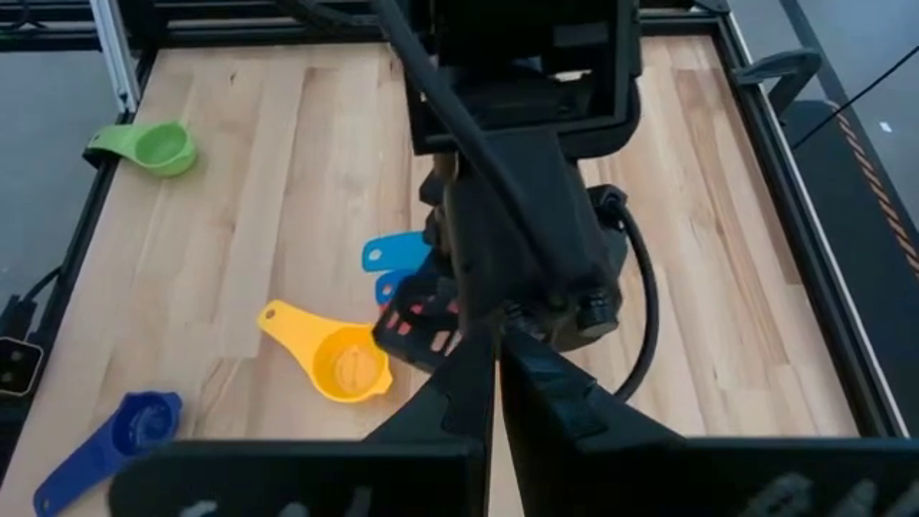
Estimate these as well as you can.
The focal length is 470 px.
The horizontal offset in the image from the tool tip to the small yellow plastic measuring cup is 11.5 centimeters to the left.
Relative to where the jaws point in the wrist view, the small yellow plastic measuring cup is 17.0 centimeters down.
